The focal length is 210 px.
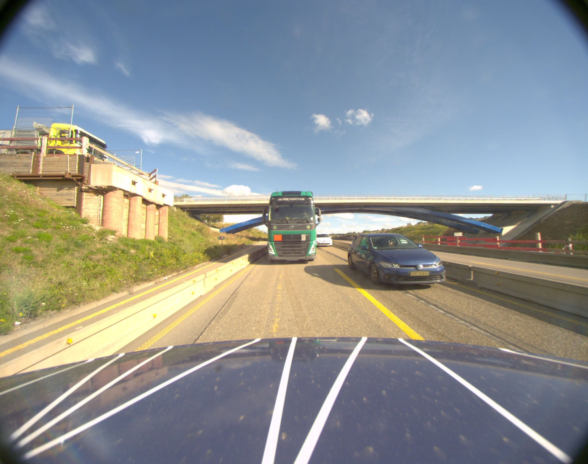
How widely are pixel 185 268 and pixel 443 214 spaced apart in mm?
49487

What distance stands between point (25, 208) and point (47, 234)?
2588 mm

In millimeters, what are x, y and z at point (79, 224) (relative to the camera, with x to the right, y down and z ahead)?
(-11507, -519, 11046)

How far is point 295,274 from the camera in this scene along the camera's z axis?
838 centimetres

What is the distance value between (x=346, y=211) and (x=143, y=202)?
39.8 metres

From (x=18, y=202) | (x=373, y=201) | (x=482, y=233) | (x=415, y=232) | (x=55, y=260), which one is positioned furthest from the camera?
(x=415, y=232)

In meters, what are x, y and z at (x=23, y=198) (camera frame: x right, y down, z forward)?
(-13.58, -1.81, 10.33)

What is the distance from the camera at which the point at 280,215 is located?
11.9 m

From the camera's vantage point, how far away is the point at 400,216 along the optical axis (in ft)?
164

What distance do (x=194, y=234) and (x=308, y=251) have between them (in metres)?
16.6

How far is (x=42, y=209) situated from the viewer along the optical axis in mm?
10590

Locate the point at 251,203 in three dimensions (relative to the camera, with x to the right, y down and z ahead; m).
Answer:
(-8.38, -5.84, 39.13)

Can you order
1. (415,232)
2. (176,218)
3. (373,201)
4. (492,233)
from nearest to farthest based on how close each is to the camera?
(176,218)
(373,201)
(492,233)
(415,232)

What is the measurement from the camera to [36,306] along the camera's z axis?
147 inches

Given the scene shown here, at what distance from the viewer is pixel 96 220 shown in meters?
11.8

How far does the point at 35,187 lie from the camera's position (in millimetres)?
11493

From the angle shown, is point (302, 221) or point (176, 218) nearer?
point (302, 221)

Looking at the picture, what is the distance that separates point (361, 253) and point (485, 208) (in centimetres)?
5233

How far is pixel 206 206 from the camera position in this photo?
40781 millimetres

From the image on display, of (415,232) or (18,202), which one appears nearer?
(18,202)

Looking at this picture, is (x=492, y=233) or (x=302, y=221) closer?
(x=302, y=221)

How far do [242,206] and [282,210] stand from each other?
104 ft

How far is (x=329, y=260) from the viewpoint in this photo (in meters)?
12.0
